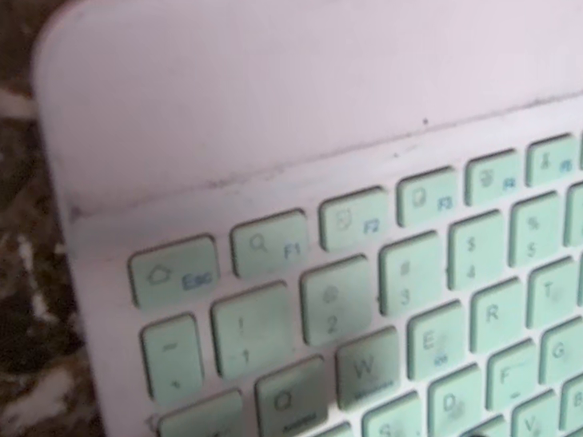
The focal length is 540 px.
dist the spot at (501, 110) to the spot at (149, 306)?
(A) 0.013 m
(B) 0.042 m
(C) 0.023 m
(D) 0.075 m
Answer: (D) 0.075 m
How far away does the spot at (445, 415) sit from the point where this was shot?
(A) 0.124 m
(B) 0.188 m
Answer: (A) 0.124 m
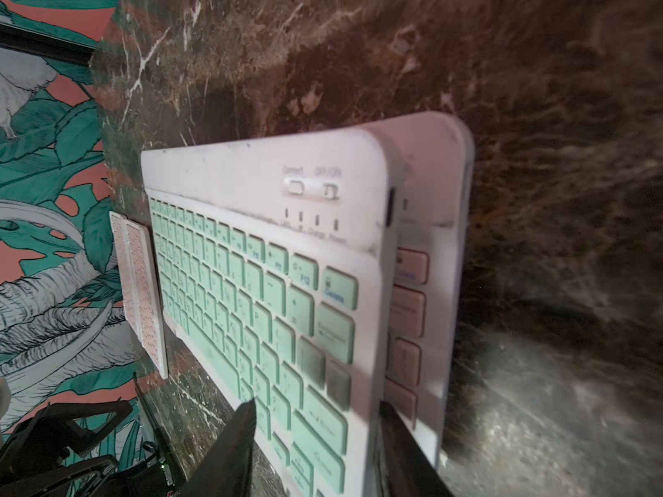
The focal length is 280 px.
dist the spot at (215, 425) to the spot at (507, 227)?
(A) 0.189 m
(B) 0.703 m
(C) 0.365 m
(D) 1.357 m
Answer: (C) 0.365 m
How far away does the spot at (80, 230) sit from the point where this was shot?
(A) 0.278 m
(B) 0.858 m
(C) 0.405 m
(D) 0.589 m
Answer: (D) 0.589 m
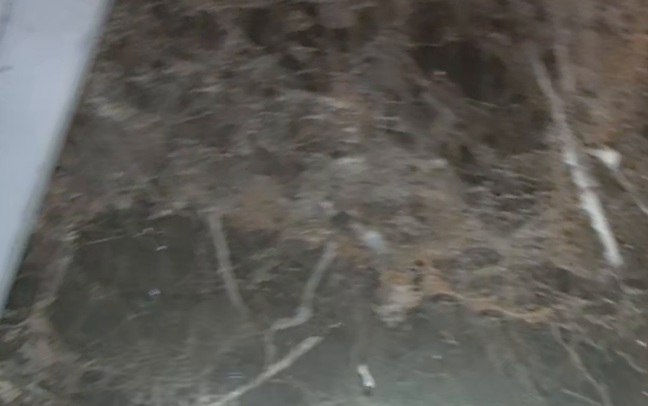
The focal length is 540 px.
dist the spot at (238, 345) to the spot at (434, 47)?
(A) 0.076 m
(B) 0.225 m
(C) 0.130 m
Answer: (C) 0.130 m
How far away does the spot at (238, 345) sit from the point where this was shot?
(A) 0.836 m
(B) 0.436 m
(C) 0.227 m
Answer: (C) 0.227 m
